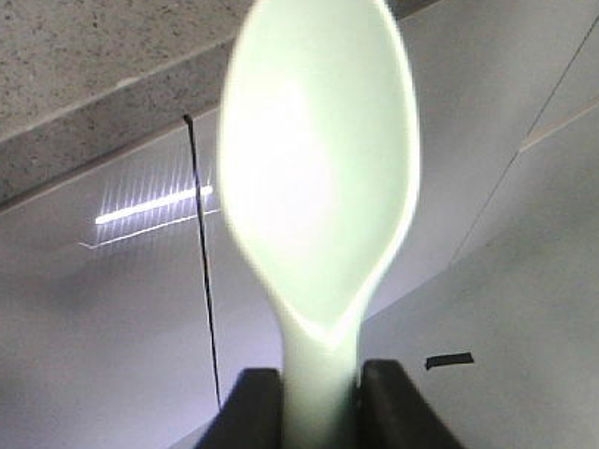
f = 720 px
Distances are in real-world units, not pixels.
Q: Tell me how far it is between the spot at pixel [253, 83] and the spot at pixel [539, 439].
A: approx. 114.3 cm
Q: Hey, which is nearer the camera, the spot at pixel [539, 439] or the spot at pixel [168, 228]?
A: the spot at pixel [168, 228]
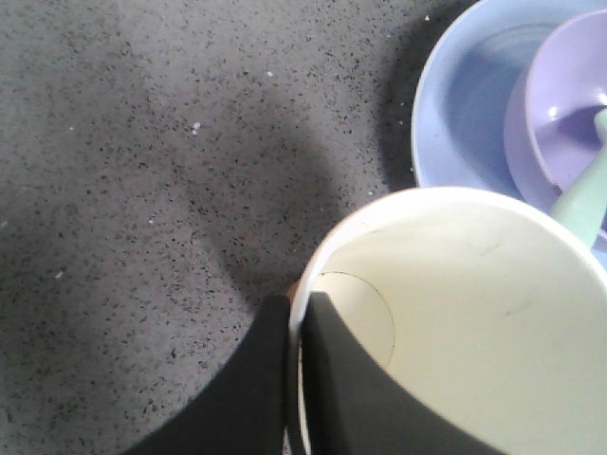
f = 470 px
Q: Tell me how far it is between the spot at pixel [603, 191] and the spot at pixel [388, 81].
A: approx. 12.8 cm
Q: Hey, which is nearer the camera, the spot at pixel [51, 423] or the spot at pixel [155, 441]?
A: the spot at pixel [155, 441]
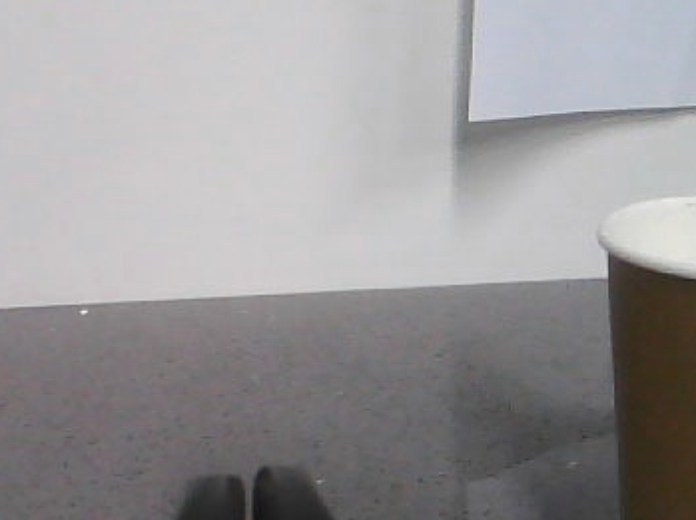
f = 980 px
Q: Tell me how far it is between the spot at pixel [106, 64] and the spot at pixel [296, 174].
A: approx. 13.9 cm
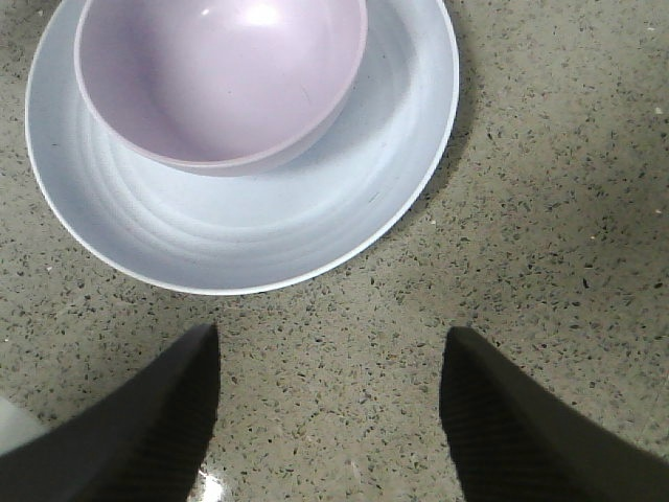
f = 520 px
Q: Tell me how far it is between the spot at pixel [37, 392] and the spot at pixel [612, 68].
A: approx. 34.4 cm
